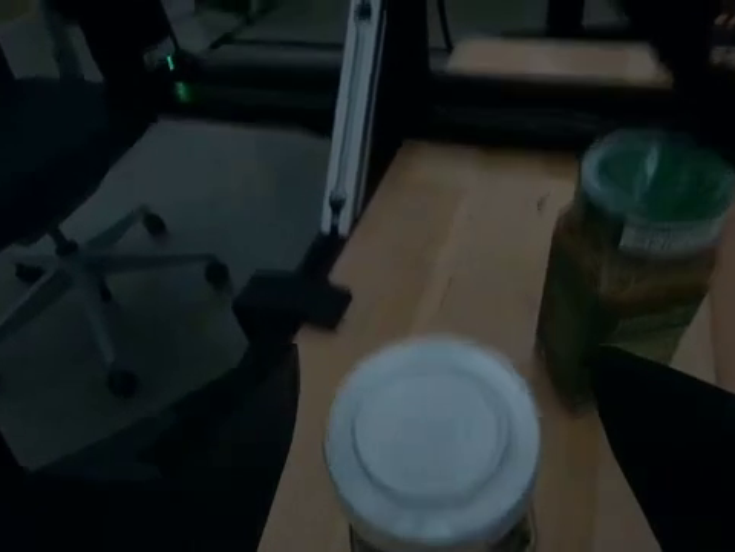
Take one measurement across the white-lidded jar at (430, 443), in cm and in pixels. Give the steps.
Real size: about 4.3 cm
Opposite edges: (323, 443), (539, 443)
Size in the image = 539 - 323 = 216 px
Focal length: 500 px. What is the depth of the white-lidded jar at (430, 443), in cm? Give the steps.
Distance = focal length * real size / size in the image = 500 * 4.3 / 216 = 10.0 cm
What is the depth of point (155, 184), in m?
1.798
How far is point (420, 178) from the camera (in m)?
0.337
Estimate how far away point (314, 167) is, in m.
1.784
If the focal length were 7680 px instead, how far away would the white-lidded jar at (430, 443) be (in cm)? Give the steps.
Distance = focal length * real size / size in the image = 7680 * 4.3 / 216 = 152.9 cm
